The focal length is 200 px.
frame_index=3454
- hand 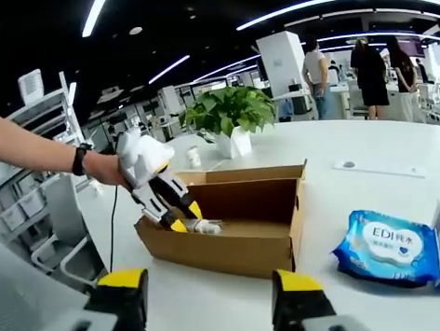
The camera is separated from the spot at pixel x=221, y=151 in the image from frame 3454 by 84.9 cm.
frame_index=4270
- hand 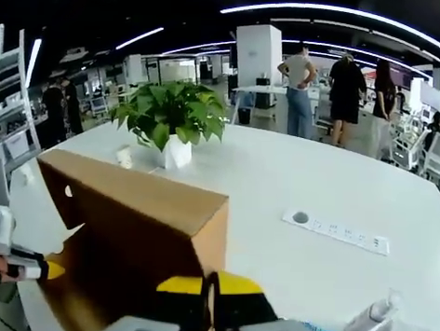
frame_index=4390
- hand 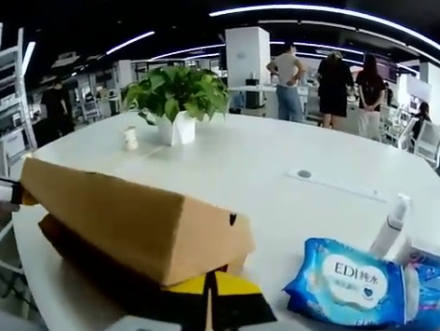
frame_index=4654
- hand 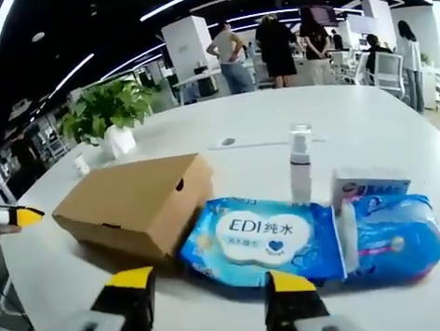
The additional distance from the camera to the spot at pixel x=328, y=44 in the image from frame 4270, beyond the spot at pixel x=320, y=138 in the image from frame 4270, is 188.5 cm.
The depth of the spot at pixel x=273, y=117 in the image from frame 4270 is 406.0 cm.
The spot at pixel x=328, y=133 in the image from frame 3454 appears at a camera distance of 78.6 cm.
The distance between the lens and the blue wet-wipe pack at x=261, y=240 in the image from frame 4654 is 20.2 cm.
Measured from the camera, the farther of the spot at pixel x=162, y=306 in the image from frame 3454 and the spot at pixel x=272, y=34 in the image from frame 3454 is the spot at pixel x=272, y=34 in the image from frame 3454.
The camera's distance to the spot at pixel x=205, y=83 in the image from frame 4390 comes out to 60.6 cm.
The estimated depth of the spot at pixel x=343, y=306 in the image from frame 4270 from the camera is 22.2 cm.
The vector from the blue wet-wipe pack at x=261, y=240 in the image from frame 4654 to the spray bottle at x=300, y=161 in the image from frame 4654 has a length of 10.4 cm.
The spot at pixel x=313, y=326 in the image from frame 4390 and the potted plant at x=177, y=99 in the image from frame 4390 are 65.6 cm apart.
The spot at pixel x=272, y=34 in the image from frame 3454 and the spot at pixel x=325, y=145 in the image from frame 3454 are 566.3 cm apart.
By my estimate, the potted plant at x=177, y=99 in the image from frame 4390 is 60.6 cm from the camera.
